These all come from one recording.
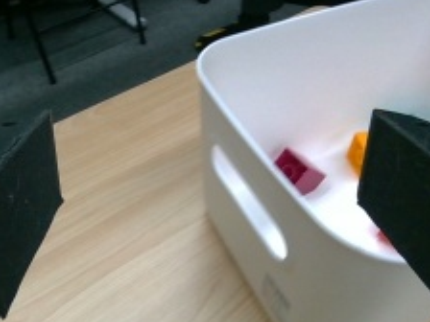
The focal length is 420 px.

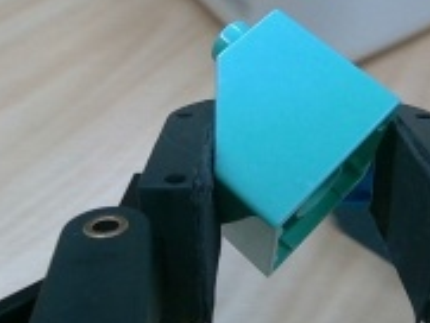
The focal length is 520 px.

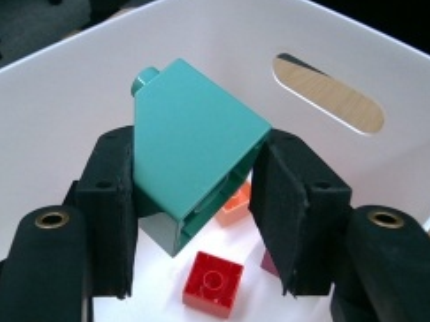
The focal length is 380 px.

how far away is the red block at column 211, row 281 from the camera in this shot Roughly 0.246 m.
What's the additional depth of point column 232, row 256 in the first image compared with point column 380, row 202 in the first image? Roughly 0.215 m.
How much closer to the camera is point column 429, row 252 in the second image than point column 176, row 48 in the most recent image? 0.184 m.
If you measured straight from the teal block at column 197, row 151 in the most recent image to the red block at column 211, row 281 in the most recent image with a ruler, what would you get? Roughly 0.167 m.
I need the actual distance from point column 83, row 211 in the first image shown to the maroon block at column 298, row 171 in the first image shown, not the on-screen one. Roughly 0.186 m.
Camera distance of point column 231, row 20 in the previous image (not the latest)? Roughly 0.225 m.
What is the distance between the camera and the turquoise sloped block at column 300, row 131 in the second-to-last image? Roughly 0.095 m.
